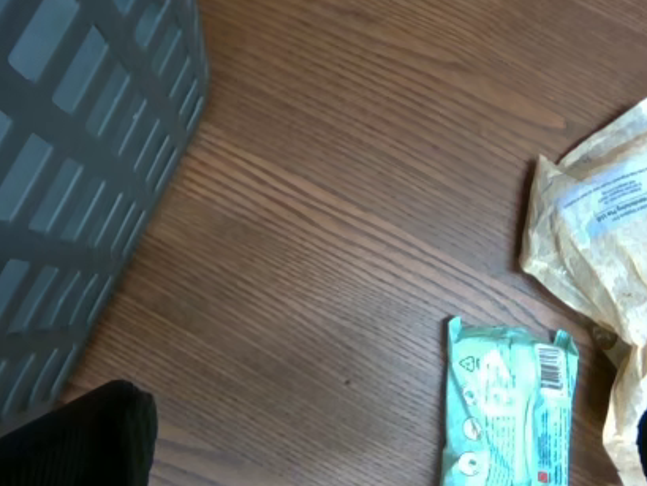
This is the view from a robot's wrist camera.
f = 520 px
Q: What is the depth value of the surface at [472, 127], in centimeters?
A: It's about 33.2 centimeters away.
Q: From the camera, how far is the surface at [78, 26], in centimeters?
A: Roughly 15.9 centimeters from the viewpoint.
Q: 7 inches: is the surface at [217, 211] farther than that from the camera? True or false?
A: true
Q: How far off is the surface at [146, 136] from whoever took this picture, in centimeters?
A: Approximately 24.8 centimeters.
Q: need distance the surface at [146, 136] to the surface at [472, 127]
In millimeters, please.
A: Around 200 millimeters.
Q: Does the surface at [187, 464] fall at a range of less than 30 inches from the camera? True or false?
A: true
